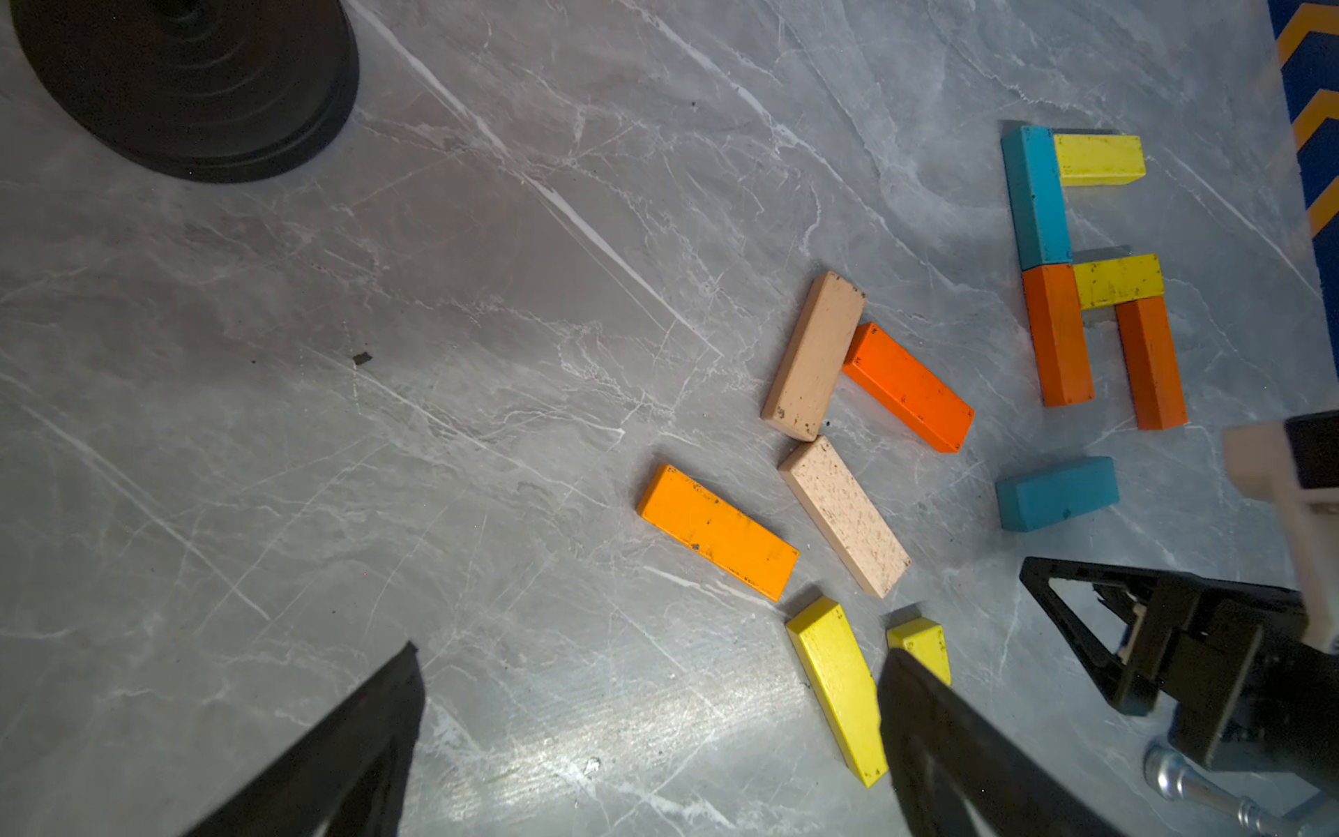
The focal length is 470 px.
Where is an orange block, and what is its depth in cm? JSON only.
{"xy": [881, 367], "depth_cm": 27.0}
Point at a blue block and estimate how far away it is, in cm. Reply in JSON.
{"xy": [1071, 489], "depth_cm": 30.5}
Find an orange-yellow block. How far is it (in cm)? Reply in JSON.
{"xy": [676, 507], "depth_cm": 23.1}
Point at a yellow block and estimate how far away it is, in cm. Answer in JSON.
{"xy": [820, 629], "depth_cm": 24.7}
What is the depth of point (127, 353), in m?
0.189
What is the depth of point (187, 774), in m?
0.184
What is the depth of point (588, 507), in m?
0.233
